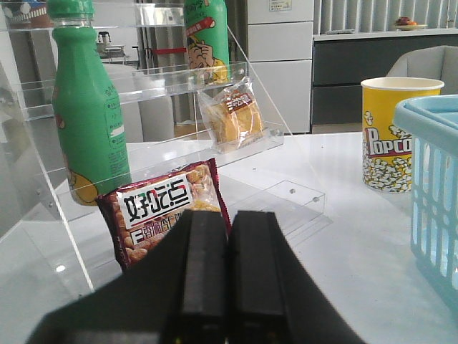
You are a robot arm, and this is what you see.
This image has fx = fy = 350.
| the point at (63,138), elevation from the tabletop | 176 millimeters |
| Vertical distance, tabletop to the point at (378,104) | 149 millimeters |
